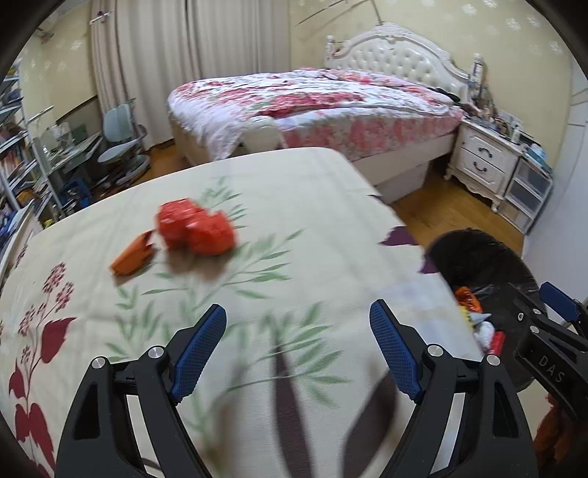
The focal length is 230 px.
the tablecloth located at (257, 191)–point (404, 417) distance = 26.3 cm
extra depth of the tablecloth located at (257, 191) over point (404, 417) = 16.2 cm
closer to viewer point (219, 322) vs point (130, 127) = Point (219, 322)
